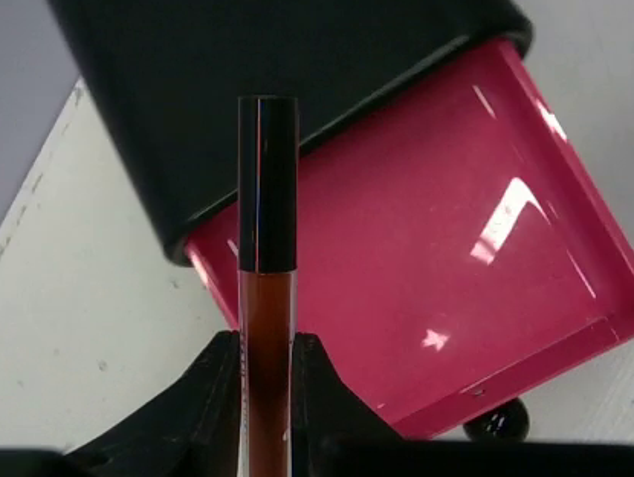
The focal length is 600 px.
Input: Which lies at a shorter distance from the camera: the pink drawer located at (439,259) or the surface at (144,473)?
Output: surface at (144,473)
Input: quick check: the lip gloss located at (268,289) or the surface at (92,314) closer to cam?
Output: lip gloss located at (268,289)
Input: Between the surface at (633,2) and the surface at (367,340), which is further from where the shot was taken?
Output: surface at (633,2)
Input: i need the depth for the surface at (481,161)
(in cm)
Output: 28.6
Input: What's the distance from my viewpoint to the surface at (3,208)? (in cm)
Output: 51.3
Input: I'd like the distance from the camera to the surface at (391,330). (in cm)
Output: 29.5
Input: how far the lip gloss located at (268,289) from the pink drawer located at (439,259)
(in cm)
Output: 17.4
